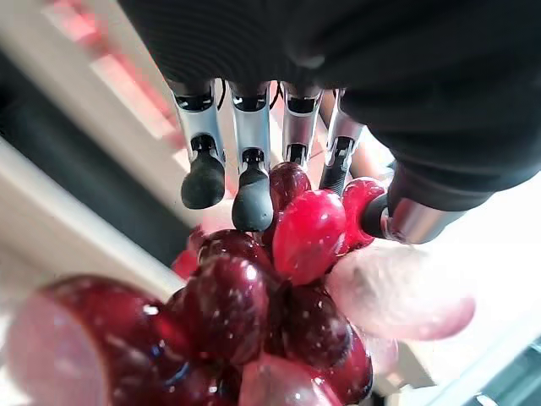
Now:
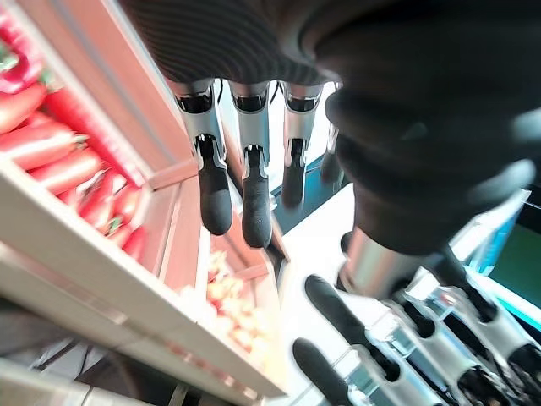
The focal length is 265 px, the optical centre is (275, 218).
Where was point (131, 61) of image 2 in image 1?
hidden
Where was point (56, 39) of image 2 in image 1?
hidden
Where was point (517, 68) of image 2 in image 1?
on the gripper
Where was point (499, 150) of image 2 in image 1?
on the gripper
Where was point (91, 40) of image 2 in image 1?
hidden
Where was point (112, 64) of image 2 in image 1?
hidden
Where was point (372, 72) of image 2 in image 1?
on the gripper
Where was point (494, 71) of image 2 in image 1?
on the gripper
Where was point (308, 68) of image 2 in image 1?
on the gripper
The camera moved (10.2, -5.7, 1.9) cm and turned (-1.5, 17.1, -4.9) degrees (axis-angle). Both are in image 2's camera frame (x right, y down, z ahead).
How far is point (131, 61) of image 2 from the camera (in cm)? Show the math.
In image 1: hidden, so can't triangulate
Estimated depth ~ 45.4 cm
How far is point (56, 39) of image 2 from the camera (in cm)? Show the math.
In image 1: hidden, so can't triangulate
Estimated depth ~ 41.6 cm
